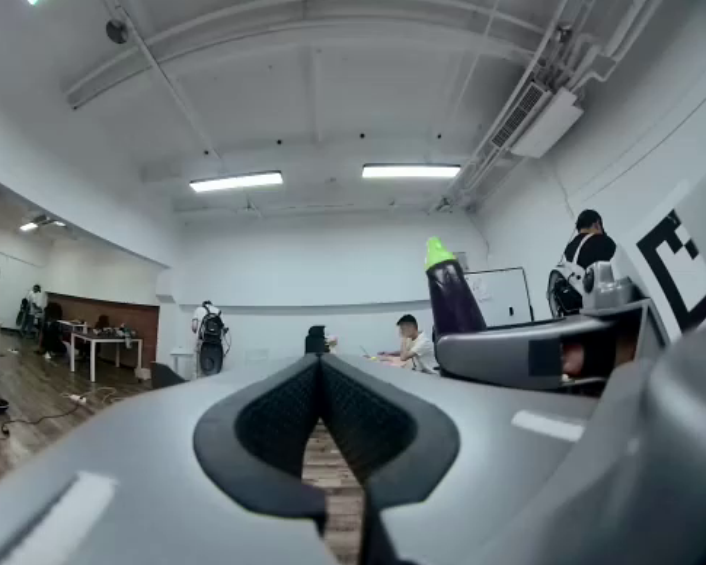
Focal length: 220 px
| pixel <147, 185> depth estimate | 8.2 feet |
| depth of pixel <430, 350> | 9.2 feet |
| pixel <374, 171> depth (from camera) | 8.1 feet |
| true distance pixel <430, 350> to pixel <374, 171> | 7.7 feet |
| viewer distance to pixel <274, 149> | 8.5 feet |
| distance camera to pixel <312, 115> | 7.2 feet |
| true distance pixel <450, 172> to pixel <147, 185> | 15.5 feet |
